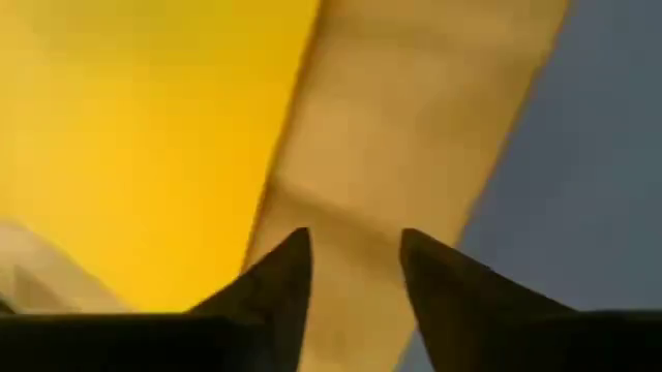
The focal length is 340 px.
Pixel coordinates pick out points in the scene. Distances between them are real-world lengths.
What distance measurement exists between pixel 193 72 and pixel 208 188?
0.210ft

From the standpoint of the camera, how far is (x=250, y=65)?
0.541 feet

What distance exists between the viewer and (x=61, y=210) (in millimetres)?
258

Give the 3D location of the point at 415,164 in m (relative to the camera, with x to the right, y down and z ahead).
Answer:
(0.036, -0.010, 0.144)

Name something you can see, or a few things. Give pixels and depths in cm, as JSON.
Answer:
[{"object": "blue sheet", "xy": [600, 155], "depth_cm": 11.8}, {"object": "yellow sheet", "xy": [134, 134], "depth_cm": 20.8}, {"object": "bare wood strip", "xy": [414, 124], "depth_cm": 14.0}]

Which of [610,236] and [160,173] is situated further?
[160,173]

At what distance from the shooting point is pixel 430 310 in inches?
3.29

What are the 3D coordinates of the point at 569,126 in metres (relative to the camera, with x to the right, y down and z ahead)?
(0.086, -0.022, 0.119)

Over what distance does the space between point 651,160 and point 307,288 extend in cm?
12.2

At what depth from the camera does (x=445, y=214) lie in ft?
0.473

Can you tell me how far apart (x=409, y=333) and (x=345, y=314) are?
1.30 inches

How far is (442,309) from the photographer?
0.077 metres

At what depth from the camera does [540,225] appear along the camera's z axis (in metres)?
0.131

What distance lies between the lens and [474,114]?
131 millimetres

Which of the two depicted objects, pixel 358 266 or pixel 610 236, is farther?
pixel 358 266

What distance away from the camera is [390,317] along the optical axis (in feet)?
0.547

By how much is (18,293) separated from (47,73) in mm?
225

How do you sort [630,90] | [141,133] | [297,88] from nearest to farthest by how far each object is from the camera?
[630,90]
[297,88]
[141,133]
